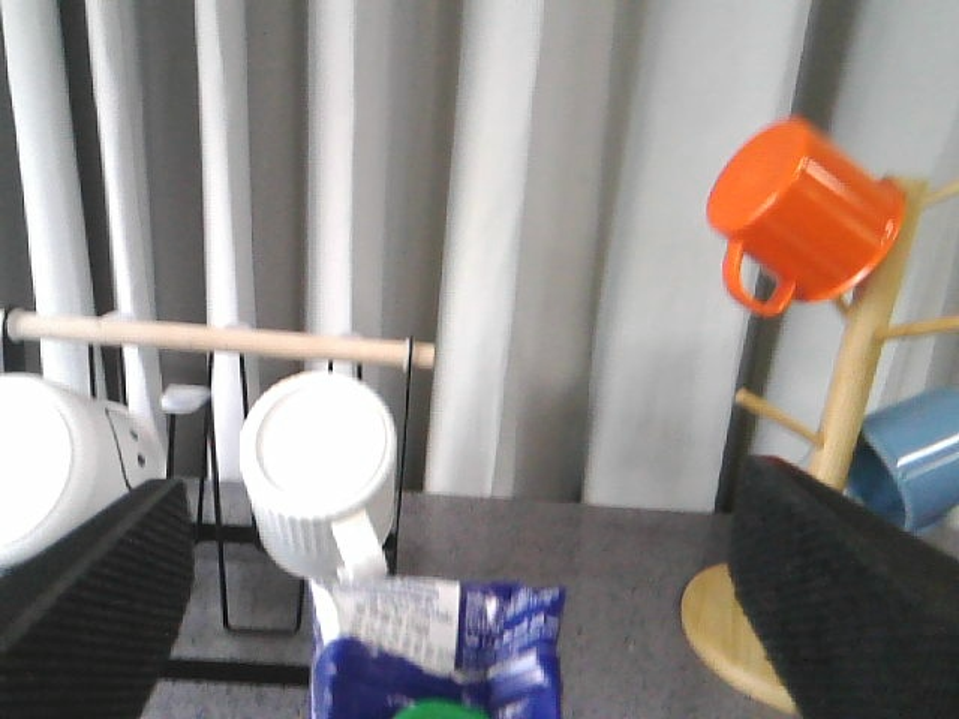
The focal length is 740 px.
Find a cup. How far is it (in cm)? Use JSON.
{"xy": [794, 205], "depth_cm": 36.4}
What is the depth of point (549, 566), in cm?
52.5
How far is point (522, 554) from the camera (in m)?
0.537
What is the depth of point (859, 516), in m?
0.092
